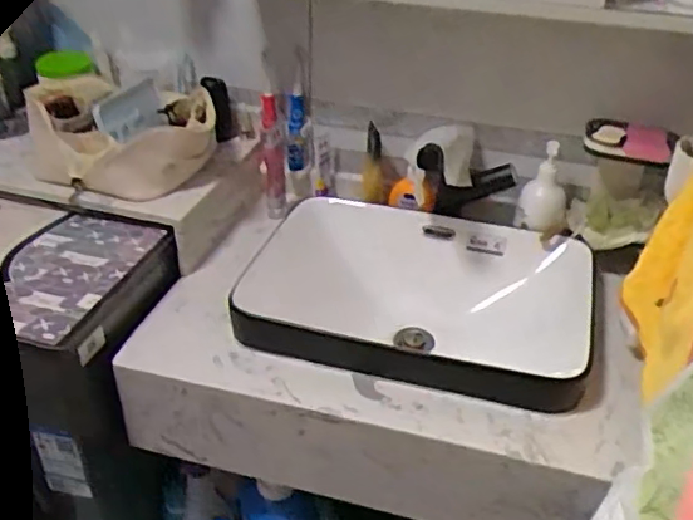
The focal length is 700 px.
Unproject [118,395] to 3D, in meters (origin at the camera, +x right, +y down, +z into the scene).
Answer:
(-0.265, 0.157, 0.821)

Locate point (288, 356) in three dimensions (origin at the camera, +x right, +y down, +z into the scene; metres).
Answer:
(-0.068, 0.112, 0.825)

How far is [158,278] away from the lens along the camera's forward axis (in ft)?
2.831

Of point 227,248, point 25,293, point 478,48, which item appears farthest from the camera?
point 227,248

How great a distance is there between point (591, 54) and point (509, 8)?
126 mm

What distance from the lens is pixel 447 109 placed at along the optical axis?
0.955 m

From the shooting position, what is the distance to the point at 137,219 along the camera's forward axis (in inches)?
34.01

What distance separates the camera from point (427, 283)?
3.230ft

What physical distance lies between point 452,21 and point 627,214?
37.1 centimetres

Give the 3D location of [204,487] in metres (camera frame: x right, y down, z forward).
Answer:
(-0.194, 0.311, 0.961)

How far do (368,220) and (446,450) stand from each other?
35.5cm

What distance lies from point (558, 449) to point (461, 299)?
10.57 inches

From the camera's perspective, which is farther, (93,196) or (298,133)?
(298,133)

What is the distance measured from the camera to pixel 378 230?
39.02 inches

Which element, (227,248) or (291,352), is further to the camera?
(227,248)

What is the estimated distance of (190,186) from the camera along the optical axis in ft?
2.846

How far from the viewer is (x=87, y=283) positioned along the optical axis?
31.15 inches

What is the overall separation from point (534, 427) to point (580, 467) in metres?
0.063

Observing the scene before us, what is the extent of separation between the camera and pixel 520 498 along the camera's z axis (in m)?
0.773

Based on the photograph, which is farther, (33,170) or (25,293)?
(33,170)

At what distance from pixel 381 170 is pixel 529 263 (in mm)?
246

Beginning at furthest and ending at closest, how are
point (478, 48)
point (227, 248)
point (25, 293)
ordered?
point (227, 248) → point (478, 48) → point (25, 293)

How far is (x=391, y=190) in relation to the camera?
3.361 ft
